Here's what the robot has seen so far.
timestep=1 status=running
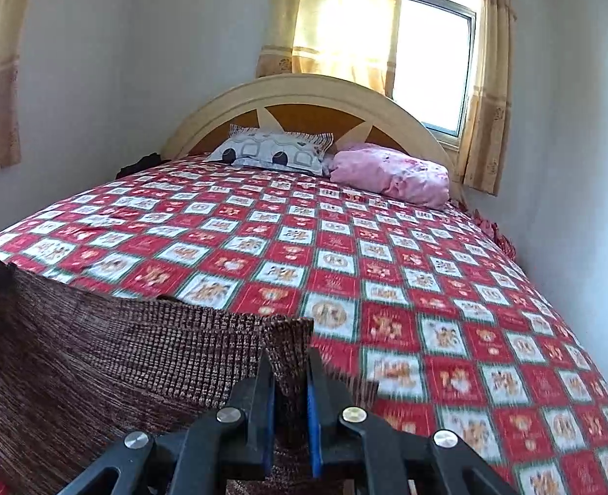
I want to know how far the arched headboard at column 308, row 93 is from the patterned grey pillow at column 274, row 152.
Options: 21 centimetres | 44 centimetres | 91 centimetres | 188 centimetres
44 centimetres
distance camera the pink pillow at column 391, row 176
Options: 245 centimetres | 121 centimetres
121 centimetres
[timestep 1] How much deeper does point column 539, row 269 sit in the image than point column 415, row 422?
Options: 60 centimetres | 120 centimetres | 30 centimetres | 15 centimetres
120 centimetres
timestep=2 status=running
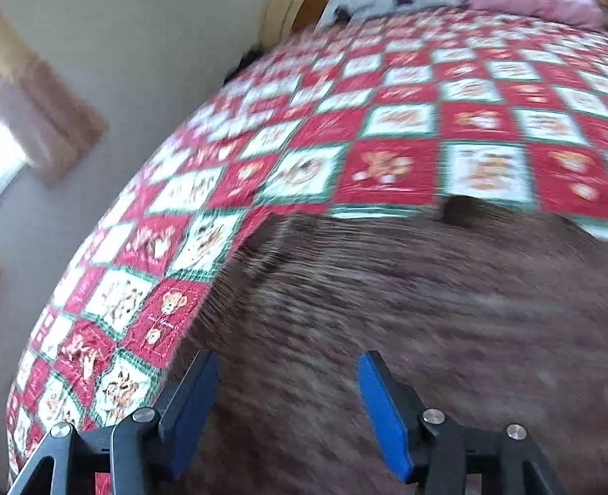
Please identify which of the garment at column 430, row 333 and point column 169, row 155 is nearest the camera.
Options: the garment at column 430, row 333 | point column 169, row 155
the garment at column 430, row 333
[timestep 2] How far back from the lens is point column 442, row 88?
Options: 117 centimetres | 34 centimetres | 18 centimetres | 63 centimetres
34 centimetres
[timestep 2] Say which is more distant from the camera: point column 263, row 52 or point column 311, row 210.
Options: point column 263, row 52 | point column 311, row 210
point column 263, row 52
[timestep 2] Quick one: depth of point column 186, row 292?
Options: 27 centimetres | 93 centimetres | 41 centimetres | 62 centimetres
27 centimetres
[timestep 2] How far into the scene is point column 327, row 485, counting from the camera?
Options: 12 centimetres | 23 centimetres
12 centimetres
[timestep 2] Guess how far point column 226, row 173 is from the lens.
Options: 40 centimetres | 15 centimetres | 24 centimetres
40 centimetres
